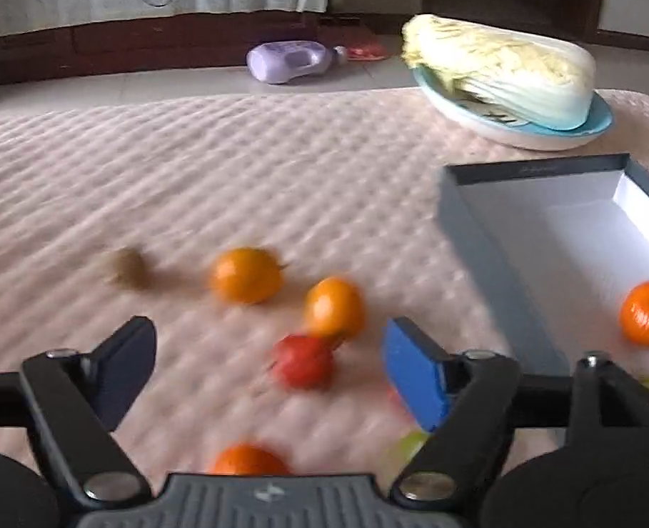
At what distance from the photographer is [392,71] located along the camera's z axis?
69.45 inches

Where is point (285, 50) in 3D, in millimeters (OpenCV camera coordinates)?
(-116, -664, 1570)

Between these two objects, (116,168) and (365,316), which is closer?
(365,316)

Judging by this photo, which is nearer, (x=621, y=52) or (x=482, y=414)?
(x=482, y=414)

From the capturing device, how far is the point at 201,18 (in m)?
1.534

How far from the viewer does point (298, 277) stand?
0.315 metres

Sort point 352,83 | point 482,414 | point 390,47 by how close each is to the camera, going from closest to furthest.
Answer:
1. point 482,414
2. point 352,83
3. point 390,47

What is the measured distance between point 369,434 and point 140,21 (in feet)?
5.342

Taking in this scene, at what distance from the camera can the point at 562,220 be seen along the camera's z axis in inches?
14.43

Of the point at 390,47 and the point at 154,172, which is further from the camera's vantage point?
the point at 390,47

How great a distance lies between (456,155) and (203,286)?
24.7 cm

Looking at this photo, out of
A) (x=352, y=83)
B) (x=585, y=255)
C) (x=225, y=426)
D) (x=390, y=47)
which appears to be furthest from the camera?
(x=390, y=47)

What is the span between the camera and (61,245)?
0.315 meters

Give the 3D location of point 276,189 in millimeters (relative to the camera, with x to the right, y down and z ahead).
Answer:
(-34, -53, 380)

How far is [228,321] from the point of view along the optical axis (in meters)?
0.285

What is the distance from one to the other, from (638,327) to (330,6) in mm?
1990

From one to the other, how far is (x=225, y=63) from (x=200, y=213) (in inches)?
57.67

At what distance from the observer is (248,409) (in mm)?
245

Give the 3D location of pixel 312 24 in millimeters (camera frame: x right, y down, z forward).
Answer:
(-30, -788, 1643)

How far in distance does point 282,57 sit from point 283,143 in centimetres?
124.9

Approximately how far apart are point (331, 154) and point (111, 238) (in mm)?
186

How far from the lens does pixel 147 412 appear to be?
23.7cm

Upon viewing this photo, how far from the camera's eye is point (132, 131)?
42.4cm
